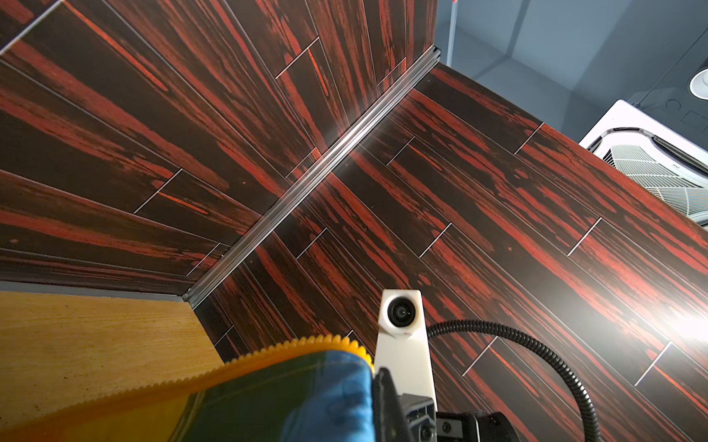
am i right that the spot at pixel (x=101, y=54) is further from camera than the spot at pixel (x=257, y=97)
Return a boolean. false
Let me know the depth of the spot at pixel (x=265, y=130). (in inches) 22.9
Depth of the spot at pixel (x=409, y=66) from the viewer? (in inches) 31.3
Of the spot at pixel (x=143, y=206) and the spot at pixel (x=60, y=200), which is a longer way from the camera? spot at pixel (x=143, y=206)
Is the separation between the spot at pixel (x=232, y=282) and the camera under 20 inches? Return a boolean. false
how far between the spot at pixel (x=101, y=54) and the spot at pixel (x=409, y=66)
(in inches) 26.9
